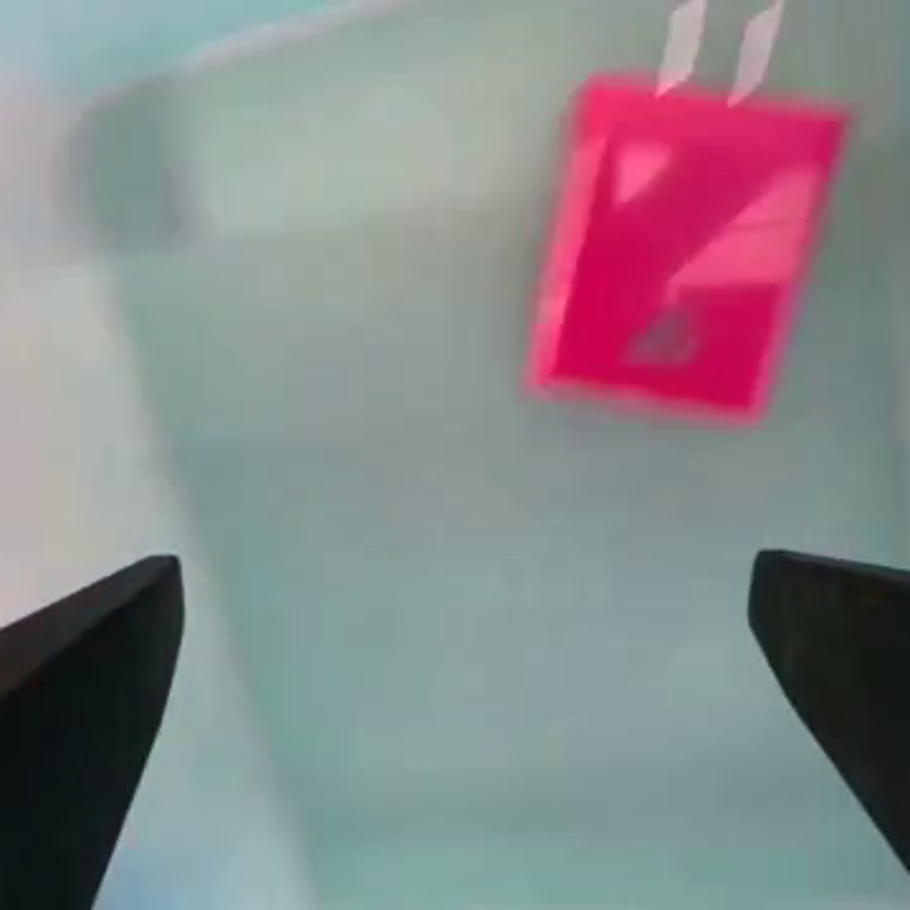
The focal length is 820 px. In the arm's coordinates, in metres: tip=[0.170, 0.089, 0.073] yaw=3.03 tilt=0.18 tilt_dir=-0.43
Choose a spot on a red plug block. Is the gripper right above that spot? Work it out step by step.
Red plug block: pixel (683, 241)
Spot straight below the gripper: (508, 429)
Error right in the picture: about 0.030 m
Error up in the picture: about 0.044 m
Picture right, in the arm's axes = (cos(yaw), sin(yaw)) = (cos(3.03), sin(3.03)) = (-0.994, 0.111)
Picture up, in the arm's axes = (-sin(yaw), cos(yaw)) = (-0.111, -0.994)
Move = error right * picture right + error up * picture up = 0.030 * (-0.994, 0.111) + 0.044 * (-0.111, -0.994) = (-0.035, -0.040) m
New position = tip + move = (0.170, 0.089) + (-0.035, -0.040) = (0.135, 0.049) m
Distance to move = sqrt((-0.035)^2 + (-0.040)^2) = 0.053 m
Lined up (within 0.02 m)? 0.053 >= 0.02, so no
